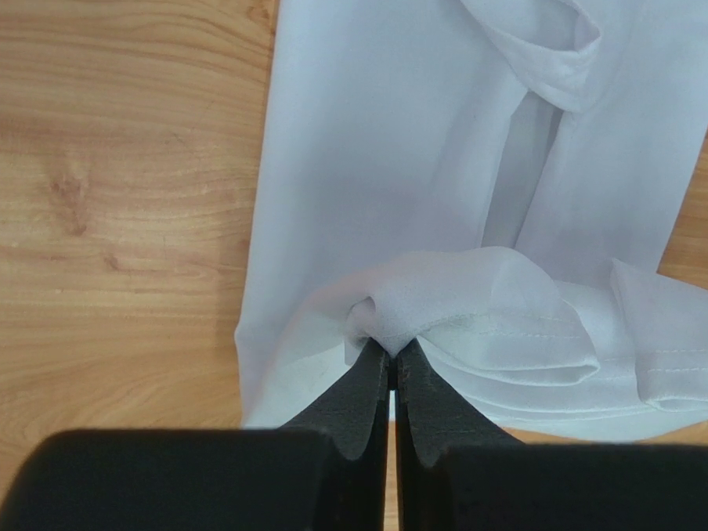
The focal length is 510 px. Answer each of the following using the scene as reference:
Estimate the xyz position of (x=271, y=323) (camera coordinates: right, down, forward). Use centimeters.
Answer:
(-4.0, 2.9, 25.2)

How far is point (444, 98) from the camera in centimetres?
23.5

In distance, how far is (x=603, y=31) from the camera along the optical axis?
229 millimetres

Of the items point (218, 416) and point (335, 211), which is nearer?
point (335, 211)

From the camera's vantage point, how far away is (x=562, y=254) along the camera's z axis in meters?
0.265

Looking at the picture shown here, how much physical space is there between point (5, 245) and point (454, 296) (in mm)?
197

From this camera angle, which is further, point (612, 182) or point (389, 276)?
point (612, 182)

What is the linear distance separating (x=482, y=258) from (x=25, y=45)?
0.637 feet

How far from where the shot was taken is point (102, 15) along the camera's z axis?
0.209 m

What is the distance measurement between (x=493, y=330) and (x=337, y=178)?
0.111 m

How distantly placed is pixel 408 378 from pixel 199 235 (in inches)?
6.55

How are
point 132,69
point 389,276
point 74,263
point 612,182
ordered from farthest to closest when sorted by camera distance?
point 612,182 → point 74,263 → point 132,69 → point 389,276

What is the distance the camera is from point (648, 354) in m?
0.178

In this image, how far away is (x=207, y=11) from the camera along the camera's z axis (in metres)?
0.213

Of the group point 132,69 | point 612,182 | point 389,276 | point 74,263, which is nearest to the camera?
point 389,276

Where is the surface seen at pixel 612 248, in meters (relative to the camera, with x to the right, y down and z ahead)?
(0.144, -0.009, 0.271)

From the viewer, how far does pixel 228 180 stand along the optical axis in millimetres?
235

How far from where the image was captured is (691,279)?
291mm

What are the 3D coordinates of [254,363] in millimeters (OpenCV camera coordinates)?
(-49, 49, 255)

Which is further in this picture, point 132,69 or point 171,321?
point 171,321

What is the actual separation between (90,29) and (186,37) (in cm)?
3.6

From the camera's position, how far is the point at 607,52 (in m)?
0.233

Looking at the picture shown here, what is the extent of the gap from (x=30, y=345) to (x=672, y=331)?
0.902 ft
